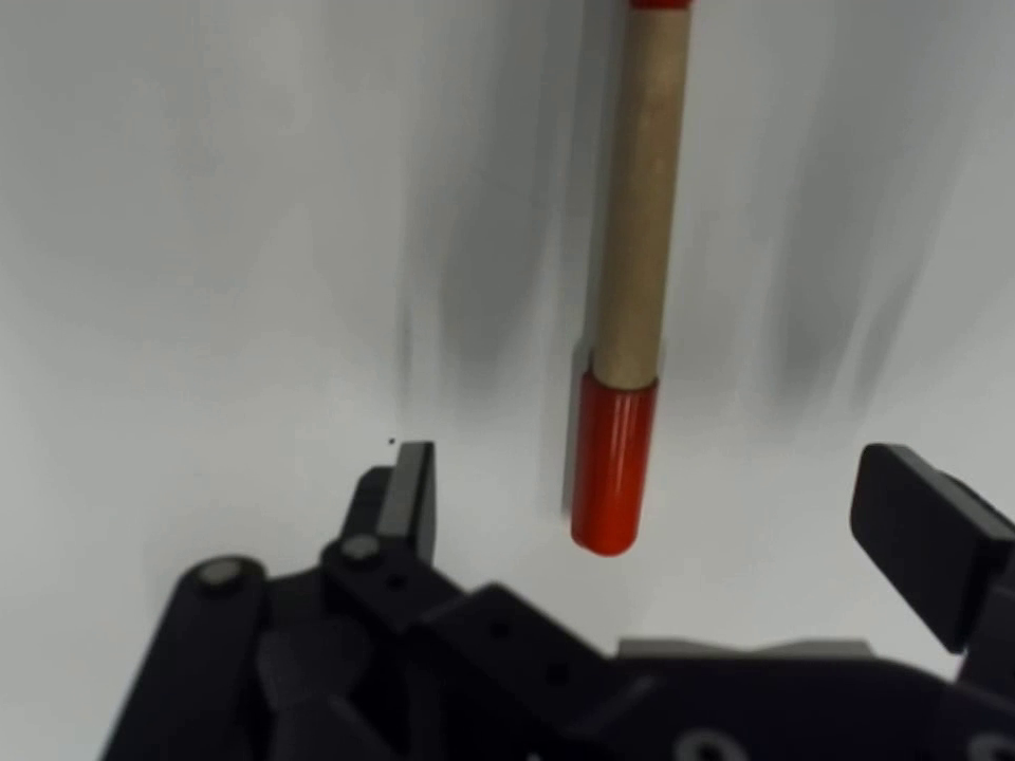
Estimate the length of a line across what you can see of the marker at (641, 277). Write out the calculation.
True size ≈ 1.4 cm
Endpoints: (600, 272), (666, 280)
Size in pixels = √((666 − 600)² + (280 − 272)²) = 66 px
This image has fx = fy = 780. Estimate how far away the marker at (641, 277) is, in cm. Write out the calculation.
Depth = focal length × true size / size in pixels = 780 × 1.4 / 66 = 16.5 cm
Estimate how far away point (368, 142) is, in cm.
16.0
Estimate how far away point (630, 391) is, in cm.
17.4
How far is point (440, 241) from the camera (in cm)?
17.0
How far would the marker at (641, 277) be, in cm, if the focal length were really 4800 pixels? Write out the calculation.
Depth = focal length × true size / size in pixels = 4800 × 1.4 / 66 = 101.8 cm
